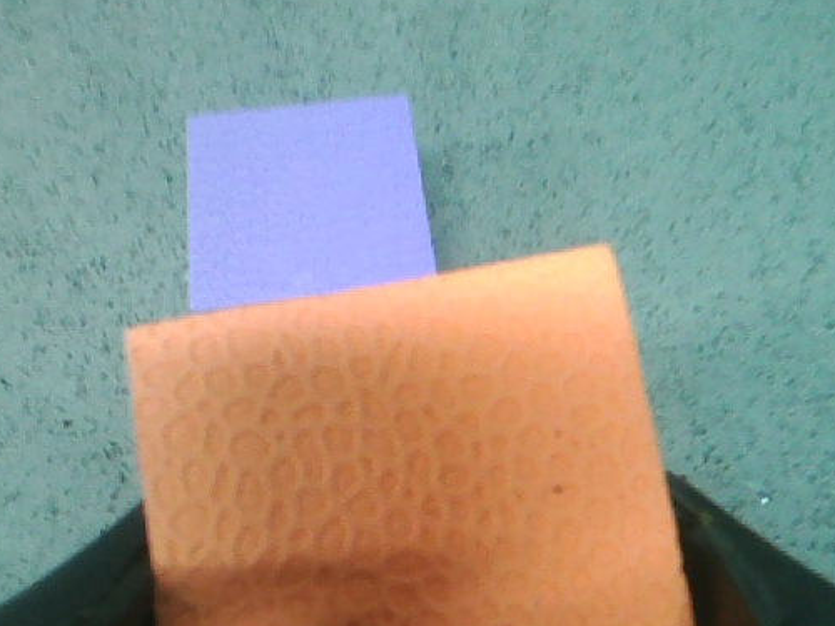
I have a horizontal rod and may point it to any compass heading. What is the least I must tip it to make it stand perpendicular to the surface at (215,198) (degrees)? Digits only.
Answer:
88
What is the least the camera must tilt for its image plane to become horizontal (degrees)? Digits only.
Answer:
27
